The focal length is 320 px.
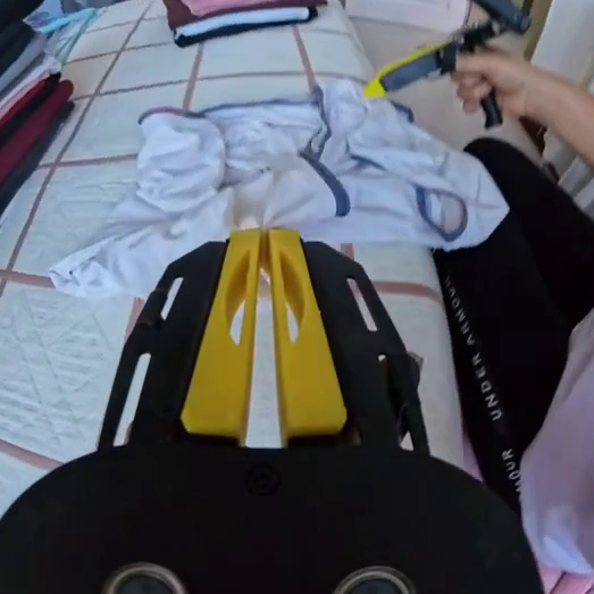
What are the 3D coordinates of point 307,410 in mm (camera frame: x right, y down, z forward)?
(3, 25, 71)

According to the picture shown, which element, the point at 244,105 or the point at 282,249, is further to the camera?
the point at 244,105

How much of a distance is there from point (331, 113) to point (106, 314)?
369 millimetres

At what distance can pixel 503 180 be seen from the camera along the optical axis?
42.5 centimetres

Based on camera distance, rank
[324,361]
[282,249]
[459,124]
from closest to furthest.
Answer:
1. [324,361]
2. [282,249]
3. [459,124]

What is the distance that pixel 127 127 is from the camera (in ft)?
1.28

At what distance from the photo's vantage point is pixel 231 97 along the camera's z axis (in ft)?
1.37

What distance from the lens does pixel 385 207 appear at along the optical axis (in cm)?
34.9

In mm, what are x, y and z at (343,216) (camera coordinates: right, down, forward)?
(51, -84, 334)

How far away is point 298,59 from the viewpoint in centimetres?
46.9

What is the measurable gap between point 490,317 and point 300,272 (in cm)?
36.7

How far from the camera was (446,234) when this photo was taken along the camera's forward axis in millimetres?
354

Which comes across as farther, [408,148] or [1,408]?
[408,148]

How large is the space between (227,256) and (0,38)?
18.34 inches

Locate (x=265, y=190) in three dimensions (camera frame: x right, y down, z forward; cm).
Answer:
(-3.3, -11.5, 33.3)

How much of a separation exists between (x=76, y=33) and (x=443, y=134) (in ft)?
5.29

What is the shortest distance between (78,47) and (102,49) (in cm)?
11.9

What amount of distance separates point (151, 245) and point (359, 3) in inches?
100.17

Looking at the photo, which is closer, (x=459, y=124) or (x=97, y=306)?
(x=97, y=306)

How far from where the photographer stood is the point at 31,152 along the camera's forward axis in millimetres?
340

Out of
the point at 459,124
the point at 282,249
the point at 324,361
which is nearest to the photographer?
the point at 324,361

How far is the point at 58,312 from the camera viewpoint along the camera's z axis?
0.28m

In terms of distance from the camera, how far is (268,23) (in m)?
0.51
